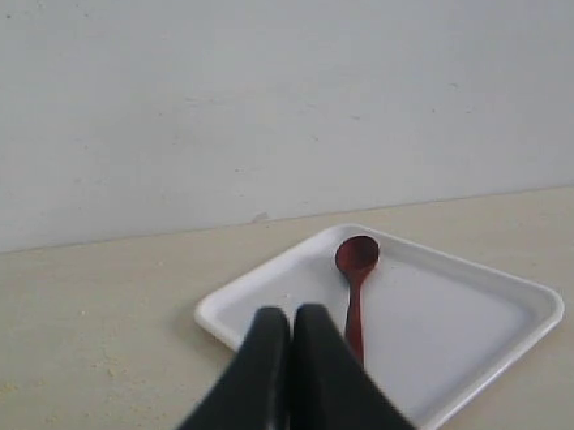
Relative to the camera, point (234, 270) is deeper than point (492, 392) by 0.22 metres.
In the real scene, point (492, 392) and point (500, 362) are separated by 0.02 metres, point to point.
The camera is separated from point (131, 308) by 0.62 metres.
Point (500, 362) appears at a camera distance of 0.43 metres.
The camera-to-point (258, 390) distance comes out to 0.09 metres.
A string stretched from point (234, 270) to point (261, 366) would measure 0.56 metres.
